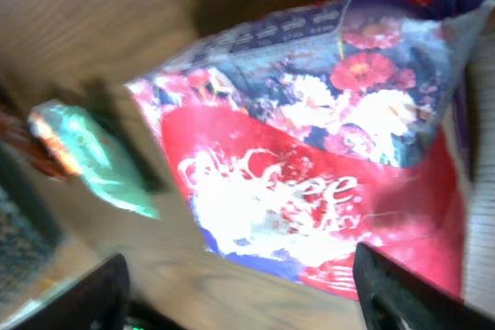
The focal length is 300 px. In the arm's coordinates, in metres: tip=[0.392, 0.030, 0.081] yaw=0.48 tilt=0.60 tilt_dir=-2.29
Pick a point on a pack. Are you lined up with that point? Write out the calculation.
Pack: pixel (327, 174)
Where the gripper would land if lowered vertically: (278, 210)
Offset right in the image ≈ 0.015 m
Offset up in the image ≈ 0.024 m
Image right, in the arm's axes = (cos(yaw), sin(yaw)) = (cos(0.48), sin(0.48)) = (0.887, 0.462)
Image up, in the arm's axes = (-sin(yaw), cos(yaw)) = (-0.462, 0.887)
Move = offset right × image right + offset up × image up = 0.015 × (0.887, 0.462) + 0.024 × (-0.462, 0.887) = (0.002, 0.028) m
Target = tip + move = (0.392, 0.030) + (0.002, 0.028) = (0.394, 0.058) m
Length of the move = √(0.002² + 0.028²) = 0.028 m
Lined up (within 0.02 m)? 0.028 ≥ 0.02, so no
